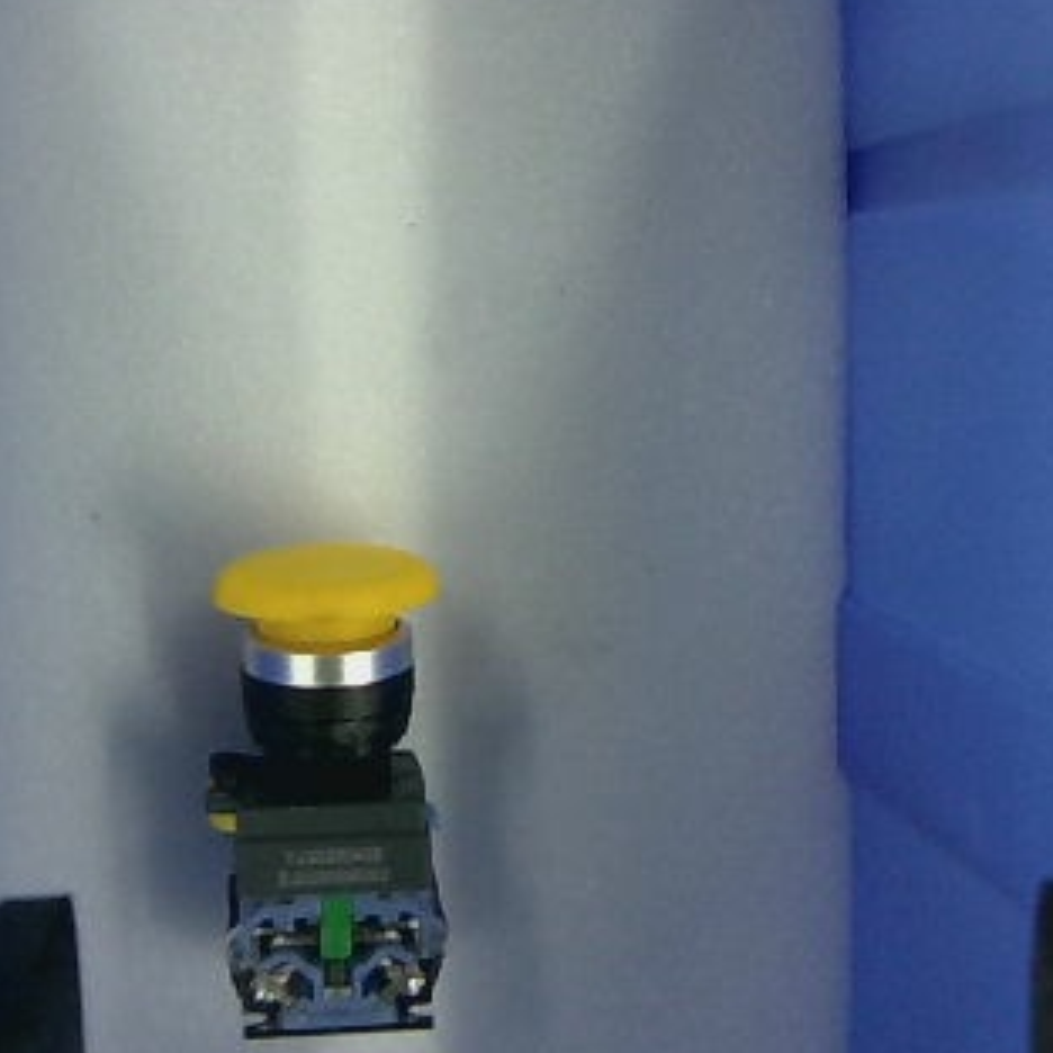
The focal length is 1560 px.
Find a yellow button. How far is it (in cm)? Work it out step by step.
Pixel: (332, 595)
Edge pixels: (214, 597), (430, 597)
Size in the image = 430 - 214 = 216 px
Actual size ≈ 3.5 cm
Depth = focal length × actual size / size in the image = 1560 × 3.5 / 216 = 25.3 cm
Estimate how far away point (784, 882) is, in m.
0.30
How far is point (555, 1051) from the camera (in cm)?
29.4
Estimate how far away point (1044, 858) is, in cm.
22.6
